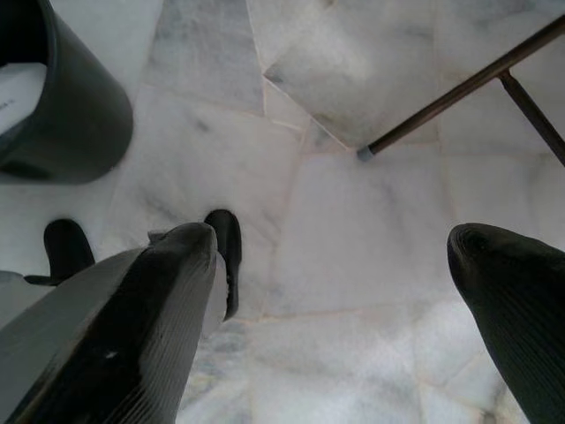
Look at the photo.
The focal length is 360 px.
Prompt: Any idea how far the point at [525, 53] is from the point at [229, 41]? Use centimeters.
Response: 48 centimeters

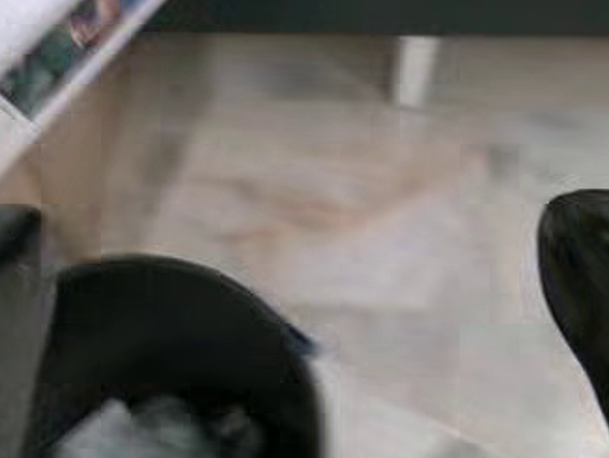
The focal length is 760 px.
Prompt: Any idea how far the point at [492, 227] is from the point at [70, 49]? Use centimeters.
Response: 73 centimeters

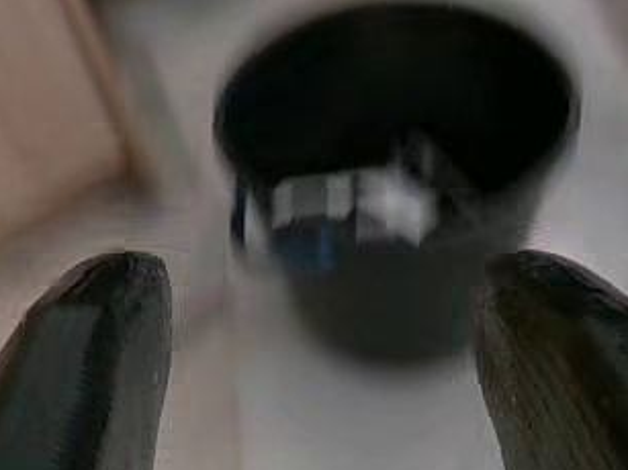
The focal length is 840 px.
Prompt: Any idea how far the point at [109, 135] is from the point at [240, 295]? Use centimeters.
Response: 24 centimeters

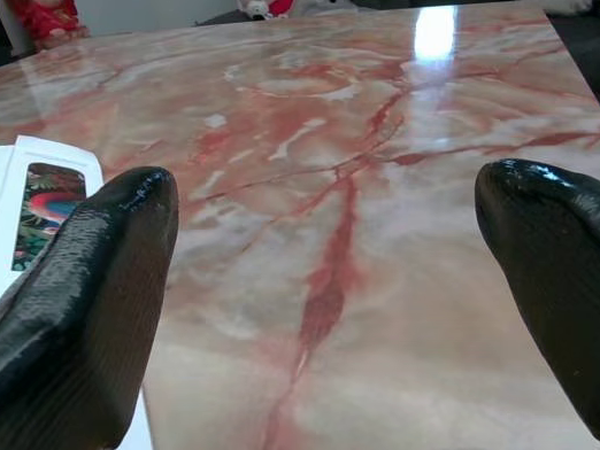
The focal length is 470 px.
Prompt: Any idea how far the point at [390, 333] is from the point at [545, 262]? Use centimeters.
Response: 11 centimeters

